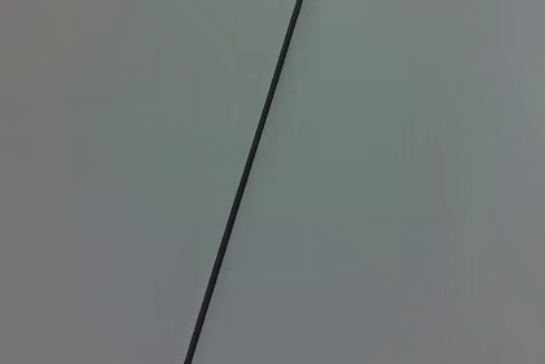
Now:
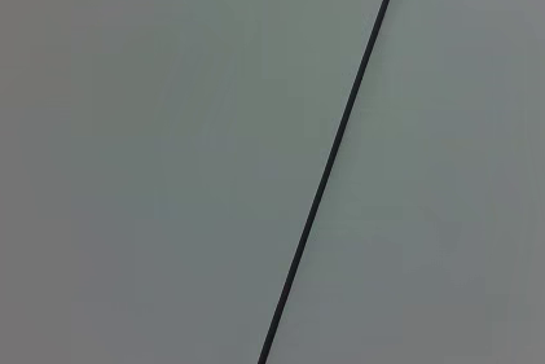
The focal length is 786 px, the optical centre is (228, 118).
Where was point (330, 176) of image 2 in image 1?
[273, 103]
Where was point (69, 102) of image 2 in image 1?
[16, 42]
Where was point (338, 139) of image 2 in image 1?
[279, 68]
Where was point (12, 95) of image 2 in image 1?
out of view
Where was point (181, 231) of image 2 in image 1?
[133, 160]
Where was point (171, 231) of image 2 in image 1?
[123, 161]
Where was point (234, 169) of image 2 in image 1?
[181, 100]
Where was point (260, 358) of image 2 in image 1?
[212, 274]
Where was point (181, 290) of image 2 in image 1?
[135, 216]
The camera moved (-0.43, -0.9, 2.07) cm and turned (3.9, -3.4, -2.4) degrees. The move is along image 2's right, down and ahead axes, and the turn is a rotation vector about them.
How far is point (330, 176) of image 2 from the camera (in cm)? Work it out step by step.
Same point in image 1: (273, 103)
Lens distortion: small
Corrected for the turn = (273, 103) rotated by (-3.9, 3.4, 2.4) degrees = (320, 159)
Disparity in y = 159 - 176 = -17 px
Pixels from centre = 159 - 118 = 41 px
Depth = (focal length × move down - pixels from centre × move ahead) / disparity = (786 × (-0.9) - 41 × 2.07) / (-17) = (-707.4 - 84.87) / (-17) = -792.27 / (-17) = 46.6 cm
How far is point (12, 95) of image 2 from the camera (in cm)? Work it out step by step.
Same point in image 1: out of view, so can't triangulate
Depth ≈ 46.2 cm
